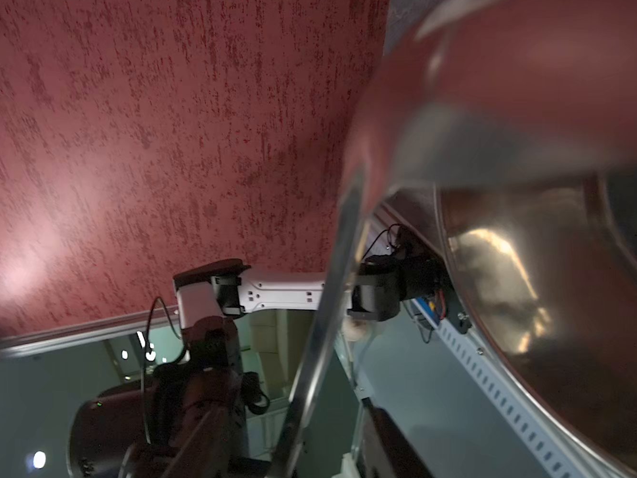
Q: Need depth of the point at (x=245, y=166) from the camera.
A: Its depth is about 682 millimetres.
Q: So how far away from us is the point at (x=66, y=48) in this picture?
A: 484 millimetres or so.
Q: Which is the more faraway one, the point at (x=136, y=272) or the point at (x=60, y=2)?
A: The point at (x=136, y=272) is the farther one.
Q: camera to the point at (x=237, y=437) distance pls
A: It's about 210 millimetres away.
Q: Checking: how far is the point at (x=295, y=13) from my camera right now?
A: It's about 578 millimetres away.
